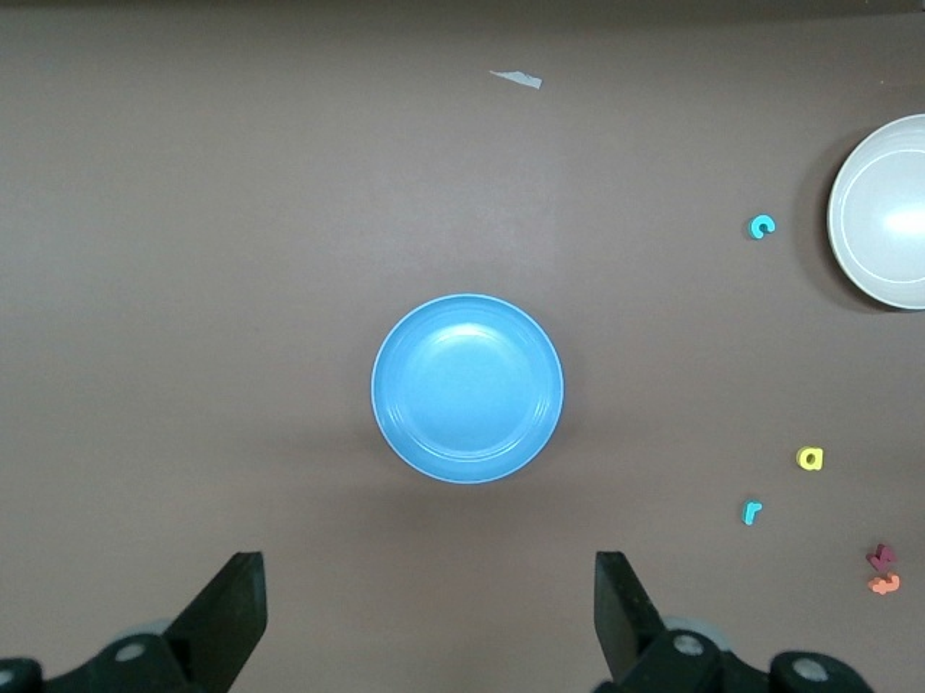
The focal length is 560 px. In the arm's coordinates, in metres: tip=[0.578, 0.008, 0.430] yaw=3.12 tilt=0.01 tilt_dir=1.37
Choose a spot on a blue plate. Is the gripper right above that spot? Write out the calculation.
Blue plate: pixel (467, 371)
Where the gripper would land: (458, 369)
Offset right in the picture ≈ 0.009 m
Offset up in the picture ≈ -0.003 m
Picture right, in the arm's axes = (cos(yaw), sin(yaw)) = (cos(3.12), sin(3.12)) = (-1.000, 0.022)
Picture up, in the arm's axes = (-sin(yaw), cos(yaw)) = (-0.022, -1.000)
Move = offset right · picture right + offset up · picture up = 0.009 · (-1.000, 0.022) + (-0.003) · (-0.022, -1.000) = (-0.009, 0.003) m
Goal = tip + move = (0.578, 0.008) + (-0.009, 0.003) = (0.569, 0.011) m
Length of the move = √((-0.009)² + 0.003²) = 0.009 m
Lined up (within 0.02 m)? 0.009 < 0.02, so yes
